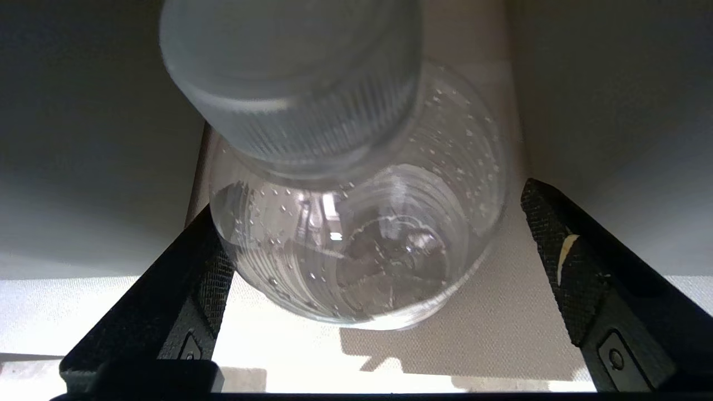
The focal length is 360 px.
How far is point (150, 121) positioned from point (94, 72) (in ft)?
0.127

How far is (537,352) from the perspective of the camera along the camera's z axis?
0.584 feet

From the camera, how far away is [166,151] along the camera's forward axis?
0.692ft

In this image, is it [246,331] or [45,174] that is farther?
[246,331]

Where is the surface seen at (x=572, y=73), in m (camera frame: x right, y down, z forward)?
(0.087, -0.050, 0.146)

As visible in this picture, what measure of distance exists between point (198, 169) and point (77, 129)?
0.096m

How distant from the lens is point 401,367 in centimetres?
18.6

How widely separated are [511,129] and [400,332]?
0.140 metres

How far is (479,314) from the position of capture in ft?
0.619

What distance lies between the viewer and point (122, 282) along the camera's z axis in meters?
0.226

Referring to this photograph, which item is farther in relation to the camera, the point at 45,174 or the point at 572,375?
the point at 572,375

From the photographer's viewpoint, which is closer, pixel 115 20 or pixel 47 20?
pixel 47 20

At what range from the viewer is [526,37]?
0.682 ft

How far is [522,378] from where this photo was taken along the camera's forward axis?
175mm

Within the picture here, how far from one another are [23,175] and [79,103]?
0.040m

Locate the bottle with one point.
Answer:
[356, 239]

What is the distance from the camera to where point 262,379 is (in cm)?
19.5

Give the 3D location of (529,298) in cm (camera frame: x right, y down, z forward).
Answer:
(9.0, 5.3, 18.7)
